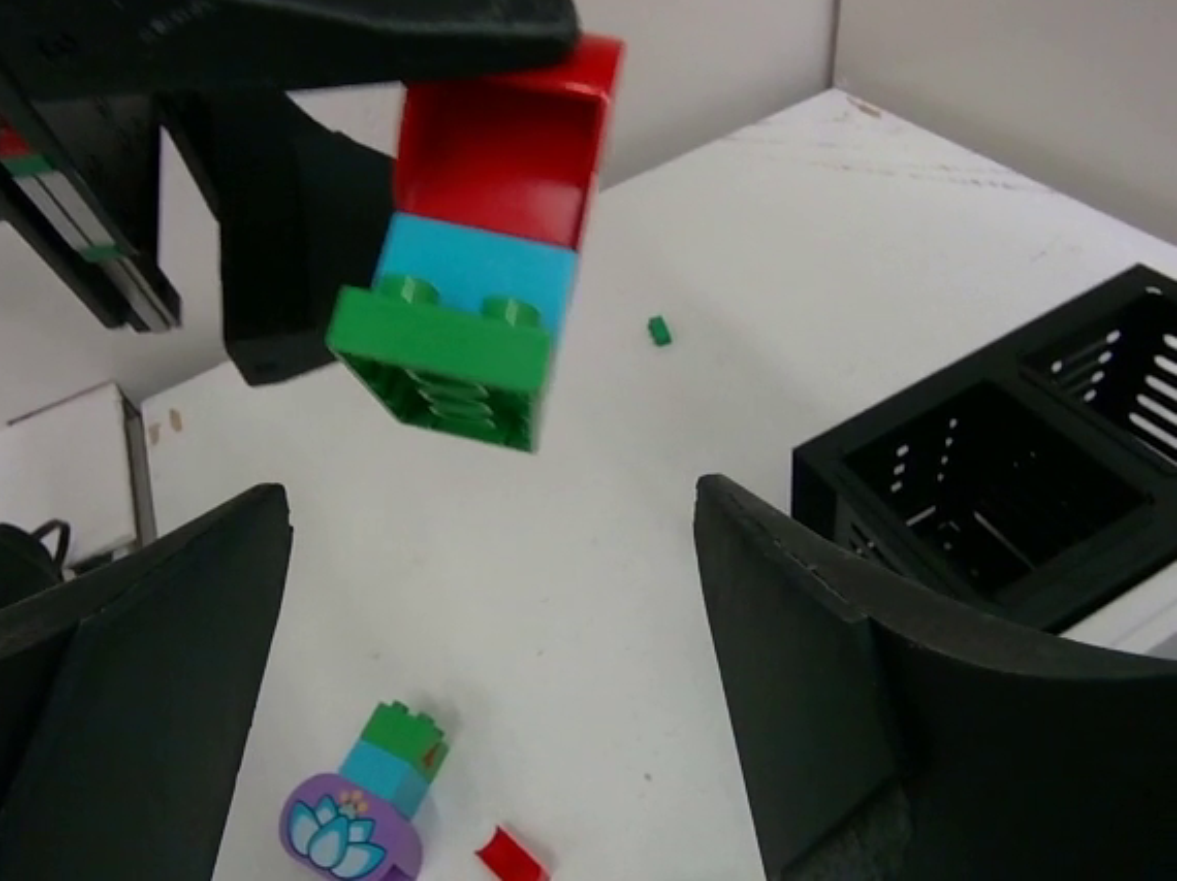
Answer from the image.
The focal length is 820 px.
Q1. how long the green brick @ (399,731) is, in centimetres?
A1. It's about 4.3 cm long.

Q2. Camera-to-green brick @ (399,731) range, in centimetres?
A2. I'd say 39.5 cm.

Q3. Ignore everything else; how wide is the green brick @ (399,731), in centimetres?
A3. The green brick @ (399,731): about 2.2 cm.

